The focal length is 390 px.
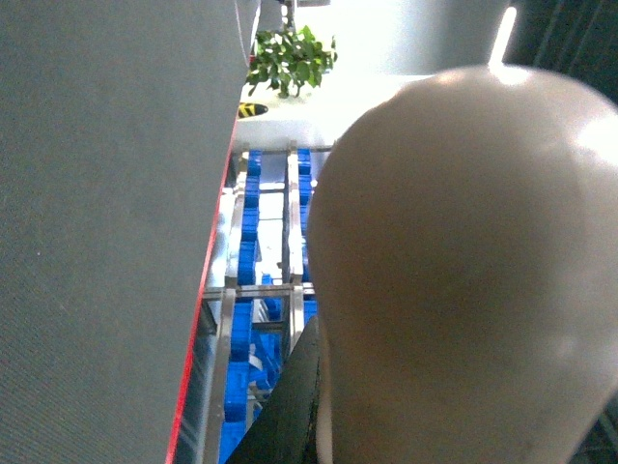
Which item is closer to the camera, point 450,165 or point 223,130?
point 450,165

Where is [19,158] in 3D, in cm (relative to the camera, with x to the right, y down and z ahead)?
(-18.5, -5.0, 23.9)

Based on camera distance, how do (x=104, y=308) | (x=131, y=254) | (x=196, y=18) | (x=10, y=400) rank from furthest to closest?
(x=196, y=18), (x=131, y=254), (x=104, y=308), (x=10, y=400)

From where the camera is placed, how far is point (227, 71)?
930 mm

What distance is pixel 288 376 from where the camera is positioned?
0.266 ft

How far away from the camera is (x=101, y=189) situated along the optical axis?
13.00 inches

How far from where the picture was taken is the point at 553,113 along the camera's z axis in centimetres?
5.3

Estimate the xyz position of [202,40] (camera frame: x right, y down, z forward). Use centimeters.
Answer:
(-21.4, -36.9, 71.7)

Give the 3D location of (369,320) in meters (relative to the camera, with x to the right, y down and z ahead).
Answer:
(0.008, 0.013, 0.060)

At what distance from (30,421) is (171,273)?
25.3cm

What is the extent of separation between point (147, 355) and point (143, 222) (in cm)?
13.6

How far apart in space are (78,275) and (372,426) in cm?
29.2

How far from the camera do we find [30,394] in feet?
0.765

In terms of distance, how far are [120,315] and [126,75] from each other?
0.800ft

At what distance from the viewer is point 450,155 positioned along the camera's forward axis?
0.053 metres

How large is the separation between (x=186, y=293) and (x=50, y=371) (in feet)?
0.911

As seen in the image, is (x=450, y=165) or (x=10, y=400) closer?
(x=450, y=165)

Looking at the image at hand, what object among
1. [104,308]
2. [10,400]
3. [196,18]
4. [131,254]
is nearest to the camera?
[10,400]

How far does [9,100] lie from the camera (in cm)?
23.5

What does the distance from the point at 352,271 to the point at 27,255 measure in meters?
0.257

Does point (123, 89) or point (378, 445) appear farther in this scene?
point (123, 89)

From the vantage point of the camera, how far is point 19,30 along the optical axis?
249 mm

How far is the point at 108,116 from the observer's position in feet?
1.159
